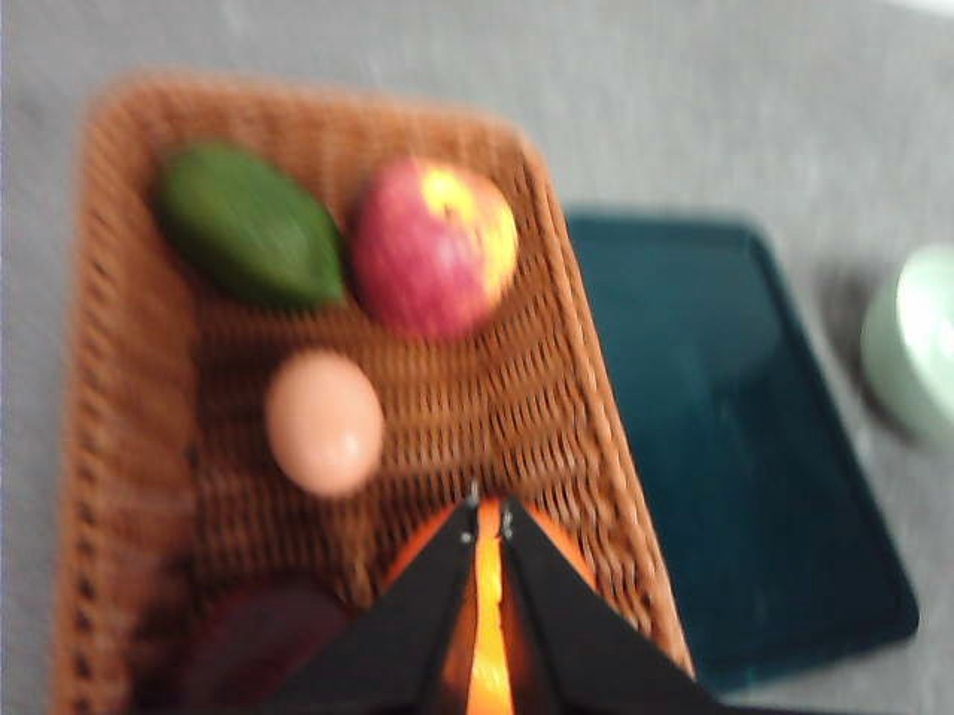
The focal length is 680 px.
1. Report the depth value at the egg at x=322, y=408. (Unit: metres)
0.255 m
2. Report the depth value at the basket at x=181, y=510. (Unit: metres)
0.251 m
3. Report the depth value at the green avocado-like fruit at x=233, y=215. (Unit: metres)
0.262 m
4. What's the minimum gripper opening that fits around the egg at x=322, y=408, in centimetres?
4.4 cm
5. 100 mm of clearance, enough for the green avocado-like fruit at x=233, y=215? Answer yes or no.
yes
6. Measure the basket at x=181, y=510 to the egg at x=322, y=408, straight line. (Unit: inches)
2.5 in
